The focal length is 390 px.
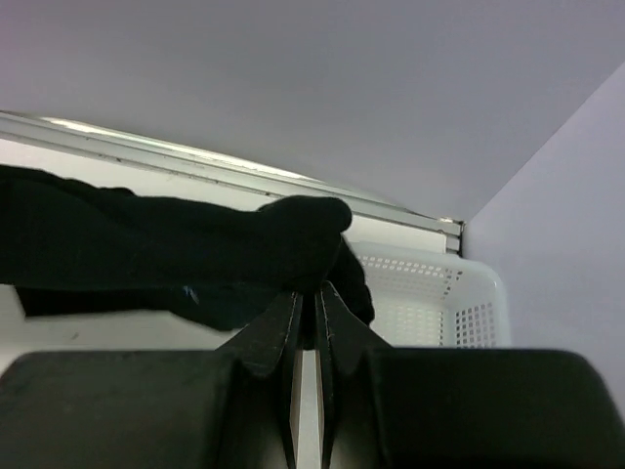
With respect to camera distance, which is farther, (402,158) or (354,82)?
(402,158)

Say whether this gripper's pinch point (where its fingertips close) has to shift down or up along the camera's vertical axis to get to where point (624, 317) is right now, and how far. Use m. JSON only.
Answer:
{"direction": "down", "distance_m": 0.049}

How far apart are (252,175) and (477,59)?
41.3 cm

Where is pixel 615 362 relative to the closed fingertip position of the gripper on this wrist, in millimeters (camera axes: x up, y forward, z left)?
(-87, 166, -254)

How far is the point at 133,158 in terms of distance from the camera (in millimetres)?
692

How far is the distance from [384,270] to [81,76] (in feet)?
1.743

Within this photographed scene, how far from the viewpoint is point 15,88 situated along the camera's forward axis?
63.5 centimetres

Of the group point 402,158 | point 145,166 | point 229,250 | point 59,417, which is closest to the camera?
point 59,417

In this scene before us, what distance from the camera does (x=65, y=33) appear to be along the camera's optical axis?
0.492 m

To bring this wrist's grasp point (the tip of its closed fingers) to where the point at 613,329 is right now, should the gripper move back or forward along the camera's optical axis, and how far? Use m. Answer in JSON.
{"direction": "forward", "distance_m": 0.176}

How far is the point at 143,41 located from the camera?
0.475m

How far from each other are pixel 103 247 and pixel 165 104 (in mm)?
501

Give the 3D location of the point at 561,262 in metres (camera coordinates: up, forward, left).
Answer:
(-0.032, 0.412, -0.273)

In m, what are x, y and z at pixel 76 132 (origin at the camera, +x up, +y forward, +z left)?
(0.187, 0.708, 0.432)

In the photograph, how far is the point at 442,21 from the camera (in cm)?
37.1

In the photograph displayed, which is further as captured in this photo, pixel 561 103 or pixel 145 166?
pixel 145 166

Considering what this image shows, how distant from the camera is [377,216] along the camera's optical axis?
2.243 feet

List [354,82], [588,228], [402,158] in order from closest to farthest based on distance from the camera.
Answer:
[588,228] < [354,82] < [402,158]

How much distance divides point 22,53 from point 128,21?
218mm

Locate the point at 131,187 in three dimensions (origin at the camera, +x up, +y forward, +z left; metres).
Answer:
(0.080, 0.669, 0.310)

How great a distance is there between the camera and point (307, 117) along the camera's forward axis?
543 mm

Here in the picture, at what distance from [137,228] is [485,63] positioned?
1.309 ft

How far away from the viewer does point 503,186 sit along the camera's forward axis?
0.581 metres

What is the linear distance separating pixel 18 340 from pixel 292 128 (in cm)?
50.0

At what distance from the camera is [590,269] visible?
1.203ft

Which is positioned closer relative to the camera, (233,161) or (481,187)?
(481,187)

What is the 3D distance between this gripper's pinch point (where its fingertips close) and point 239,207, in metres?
0.535
